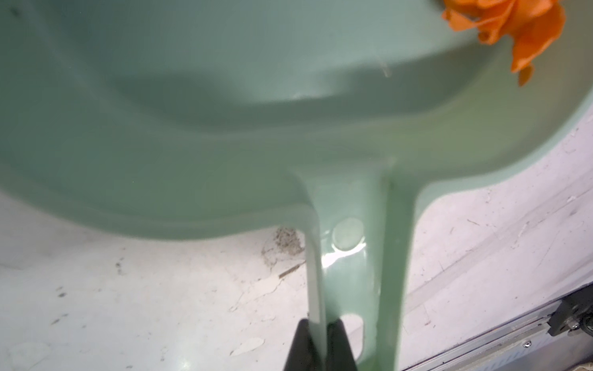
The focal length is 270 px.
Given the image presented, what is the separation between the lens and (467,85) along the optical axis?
8.1 centimetres

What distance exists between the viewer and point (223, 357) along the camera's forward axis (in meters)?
0.145

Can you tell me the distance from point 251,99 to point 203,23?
0.019m

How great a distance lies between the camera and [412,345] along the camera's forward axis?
0.668 feet

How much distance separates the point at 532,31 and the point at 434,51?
0.077ft

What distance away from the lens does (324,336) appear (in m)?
0.075

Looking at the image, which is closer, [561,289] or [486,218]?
[486,218]

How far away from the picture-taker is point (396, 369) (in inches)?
3.36

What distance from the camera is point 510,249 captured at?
16.0 cm

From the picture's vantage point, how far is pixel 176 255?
101mm

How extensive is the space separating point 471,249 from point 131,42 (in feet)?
0.572

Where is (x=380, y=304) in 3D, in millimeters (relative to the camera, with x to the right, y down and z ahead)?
(27, 36, 85)

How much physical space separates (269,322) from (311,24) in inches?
4.93

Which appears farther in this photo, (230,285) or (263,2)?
(230,285)

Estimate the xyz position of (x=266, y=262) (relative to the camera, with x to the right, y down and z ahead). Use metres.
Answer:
(-0.012, 0.030, 0.114)

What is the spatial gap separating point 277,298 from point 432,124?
97mm

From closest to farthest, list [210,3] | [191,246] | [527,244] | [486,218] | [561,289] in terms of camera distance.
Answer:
1. [210,3]
2. [191,246]
3. [486,218]
4. [527,244]
5. [561,289]

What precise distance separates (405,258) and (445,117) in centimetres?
4.5

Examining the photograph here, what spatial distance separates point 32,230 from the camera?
0.084 meters

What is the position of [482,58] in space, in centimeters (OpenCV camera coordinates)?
(5.8, -3.7, 7.8)

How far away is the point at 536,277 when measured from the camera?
19.5 centimetres

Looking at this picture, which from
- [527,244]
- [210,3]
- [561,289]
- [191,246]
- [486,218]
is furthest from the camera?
[561,289]
